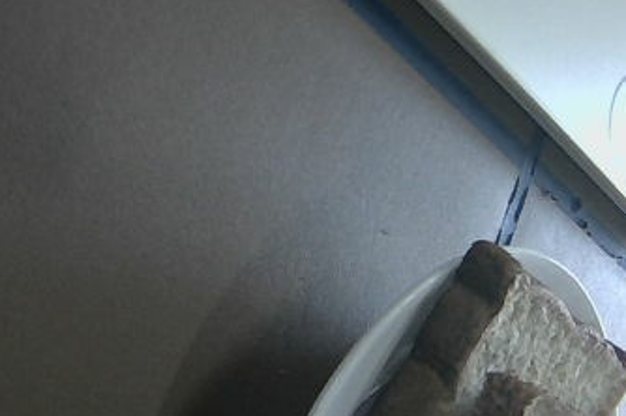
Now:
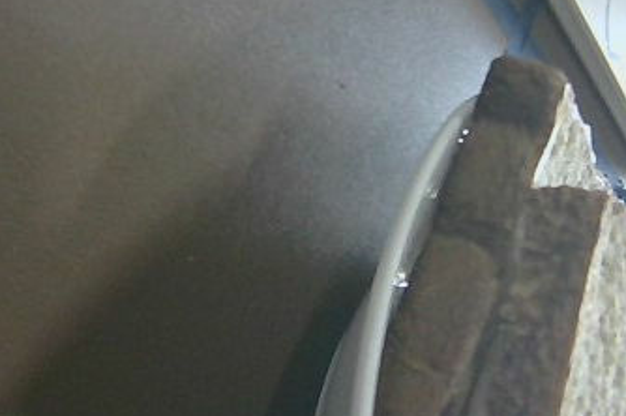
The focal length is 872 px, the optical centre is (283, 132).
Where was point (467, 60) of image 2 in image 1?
[484, 193]
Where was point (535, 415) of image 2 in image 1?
out of view
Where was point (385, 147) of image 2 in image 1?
[421, 269]
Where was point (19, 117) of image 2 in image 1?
[173, 295]
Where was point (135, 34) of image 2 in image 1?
[241, 229]
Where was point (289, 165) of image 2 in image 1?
[349, 295]
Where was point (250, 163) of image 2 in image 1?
[321, 299]
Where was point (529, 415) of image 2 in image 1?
out of view
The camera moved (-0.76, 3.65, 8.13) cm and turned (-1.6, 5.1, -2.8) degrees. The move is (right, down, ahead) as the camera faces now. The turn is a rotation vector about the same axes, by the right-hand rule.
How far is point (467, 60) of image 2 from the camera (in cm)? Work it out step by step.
Same point in image 1: (484, 193)
Lens distortion: small
Without the rotation = (484, 193) rotated by (1.6, -5.1, 2.8) degrees = (401, 175)
Parallax in y = 175 - 60 = 115 px
Pixels from centre = 175 - 132 = 43 px
Depth = (focal length * move down - pixels from centre * move ahead) / parallax = (872 * 3.65 - 43 * 8.13) / 115 = (3182.8 - 349.59) / 115 = 2833.21 / 115 = 24.6 cm
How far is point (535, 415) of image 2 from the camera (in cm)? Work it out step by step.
Same point in image 1: out of view, so can't triangulate
Estimated depth ~ 15.1 cm
